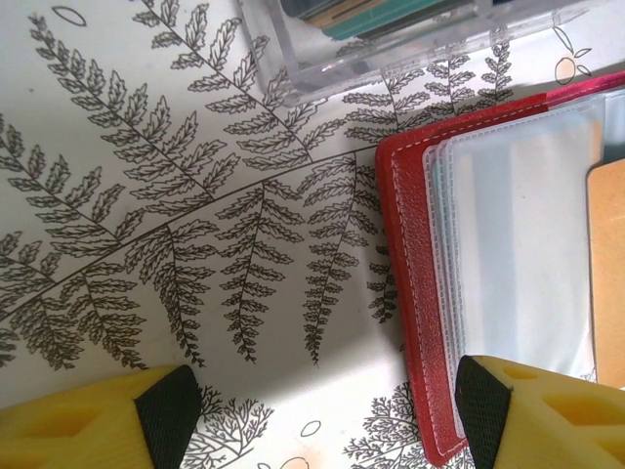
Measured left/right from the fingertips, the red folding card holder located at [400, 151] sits 1.8 cm to the right.
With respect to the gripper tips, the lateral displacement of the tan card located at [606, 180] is 8.8 cm to the right.
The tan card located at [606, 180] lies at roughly 11.6 cm from the camera.
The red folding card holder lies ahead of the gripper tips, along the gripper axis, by 2.0 cm.
